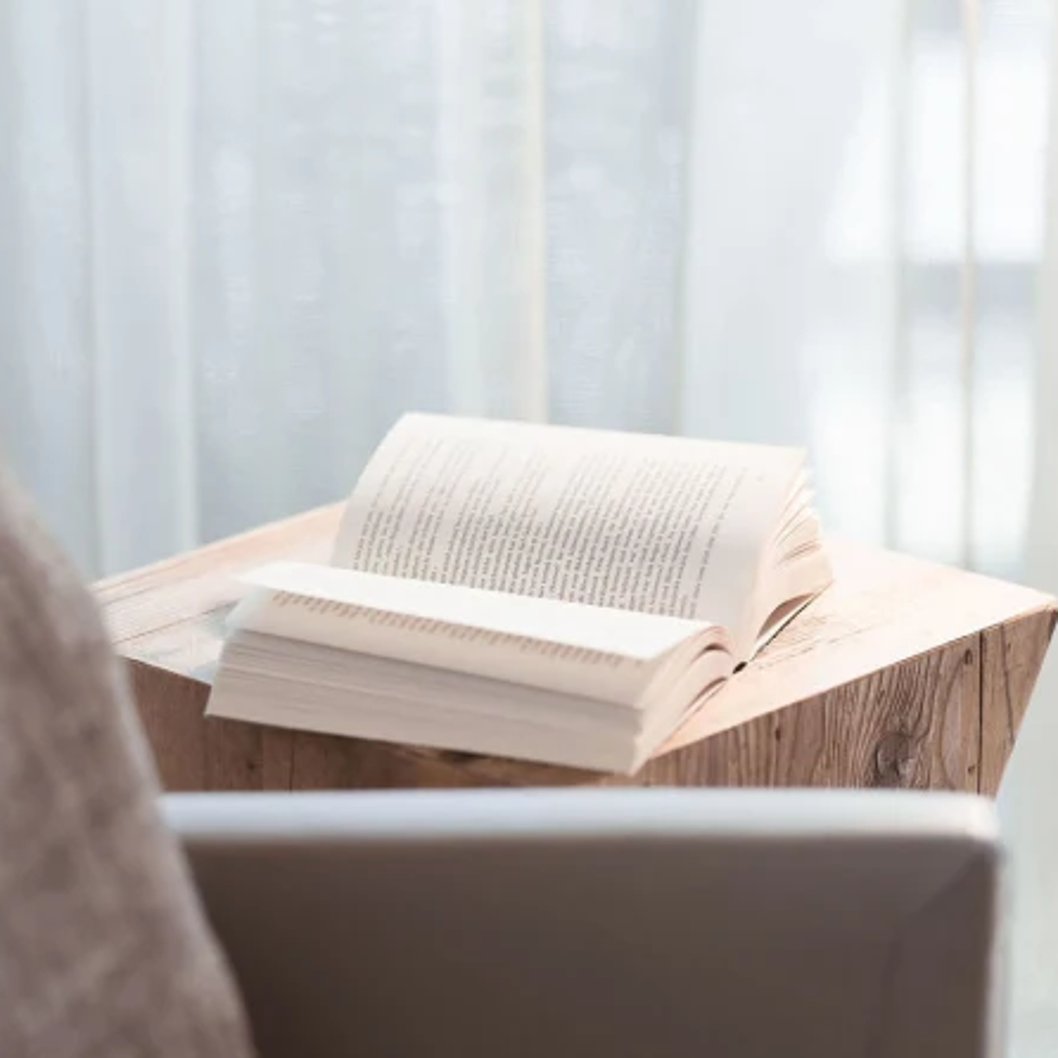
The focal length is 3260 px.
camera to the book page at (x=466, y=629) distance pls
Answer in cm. 140
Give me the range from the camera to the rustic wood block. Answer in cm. 141
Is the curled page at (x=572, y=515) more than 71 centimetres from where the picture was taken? yep
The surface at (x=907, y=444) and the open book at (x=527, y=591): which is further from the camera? surface at (x=907, y=444)
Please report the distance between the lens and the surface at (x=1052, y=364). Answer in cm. 185
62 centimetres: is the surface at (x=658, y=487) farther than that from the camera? yep
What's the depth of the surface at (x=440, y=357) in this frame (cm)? 196
